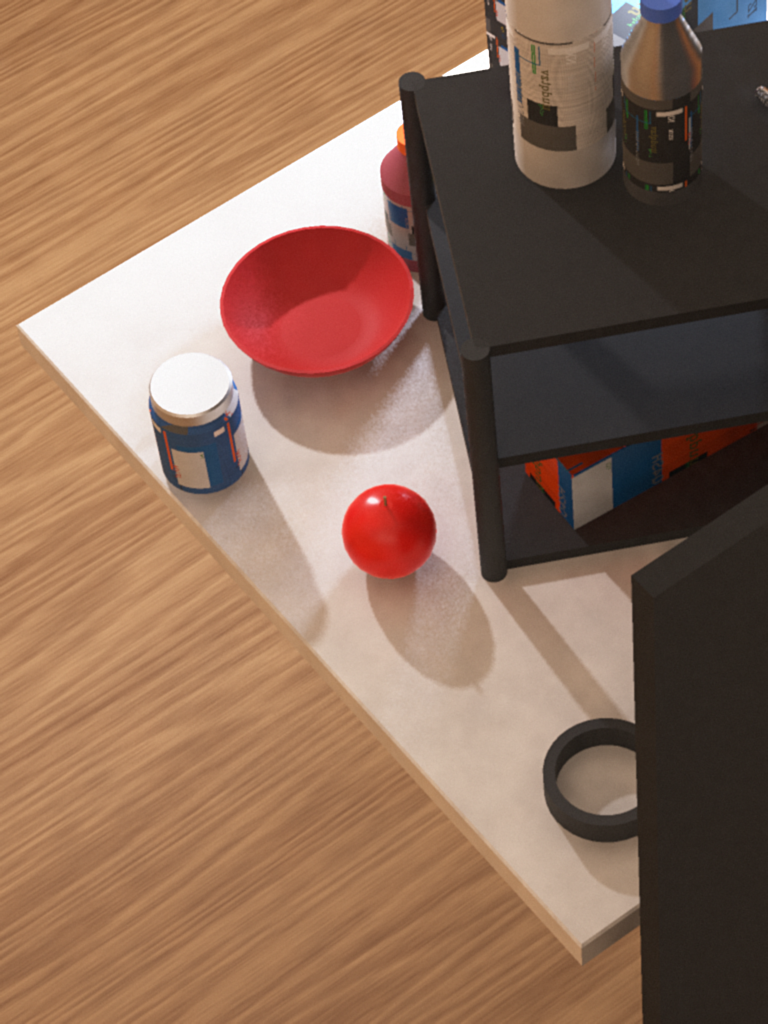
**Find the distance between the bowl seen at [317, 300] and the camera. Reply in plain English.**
About 2.59 m from the camera.

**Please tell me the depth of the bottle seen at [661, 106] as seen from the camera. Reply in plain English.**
The depth is 2.18 m.

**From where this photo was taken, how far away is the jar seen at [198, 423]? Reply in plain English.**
Somewhere near 2.41 m.

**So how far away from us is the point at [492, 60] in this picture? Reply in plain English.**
Roughly 2.67 m.

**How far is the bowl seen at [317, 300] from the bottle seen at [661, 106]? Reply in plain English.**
It comes to 0.50 m.

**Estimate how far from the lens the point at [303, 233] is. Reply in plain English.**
The depth is 2.60 m.

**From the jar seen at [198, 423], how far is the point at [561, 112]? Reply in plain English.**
It comes to 0.40 m.

